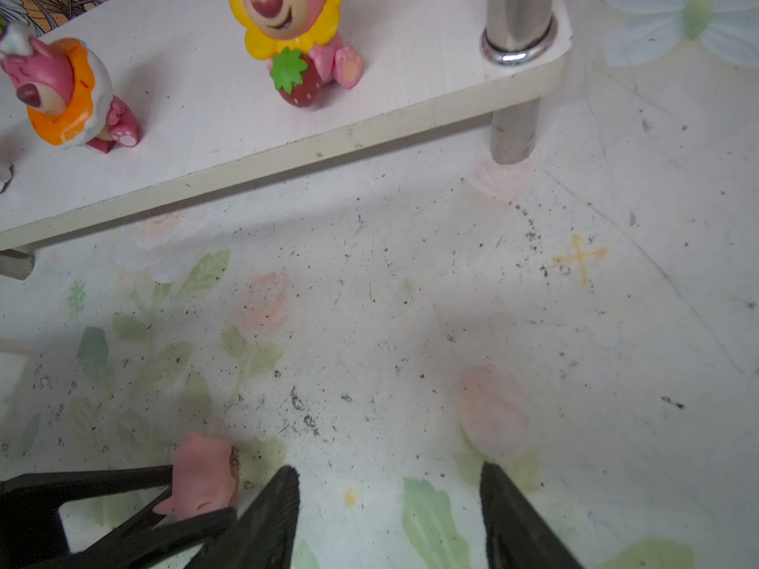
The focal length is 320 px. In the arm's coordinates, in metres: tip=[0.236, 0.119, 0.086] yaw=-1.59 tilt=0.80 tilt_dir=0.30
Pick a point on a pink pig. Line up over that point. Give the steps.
Pink pig: pixel (205, 484)
Spot straight below the gripper: (431, 445)
Offset right in the image ≈ -0.124 m
Offset up in the image ≈ -0.019 m
Image right, in the arm's axes = (cos(yaw), sin(yaw)) = (cos(-1.59), sin(-1.59)) = (-0.019, -1.000)
Image up, in the arm's axes = (-sin(yaw), cos(yaw)) = (1.000, -0.019)
Move = offset right * image right + offset up * image up = -0.124 * (-0.019, -1.000) + (-0.019) * (1.000, -0.019) = (-0.017, 0.124) m
Target = tip + move = (0.236, 0.119) + (-0.017, 0.124) = (0.219, 0.243) m
Distance to move = sqrt((-0.017)^2 + 0.124^2) = 0.125 m
Lined up before moving (within 0.02 m)? 0.125 >= 0.02, so no
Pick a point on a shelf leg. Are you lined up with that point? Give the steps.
Shelf leg: pixel (9, 263)
Spot straight below the gripper: (431, 445)
Offset right in the image ≈ -0.393 m
Offset up in the image ≈ 0.141 m
Image right, in the arm's axes = (cos(yaw), sin(yaw)) = (cos(-1.59), sin(-1.59)) = (-0.019, -1.000)
Image up, in the arm's axes = (-sin(yaw), cos(yaw)) = (1.000, -0.019)
Move = offset right * image right + offset up * image up = -0.393 * (-0.019, -1.000) + 0.141 * (1.000, -0.019) = (0.148, 0.390) m
Target = tip + move = (0.236, 0.119) + (0.148, 0.390) = (0.384, 0.509) m
Distance to move = sqrt(0.148^2 + 0.390^2) = 0.417 m
Lined up (within 0.02 m)? 0.417 >= 0.02, so no
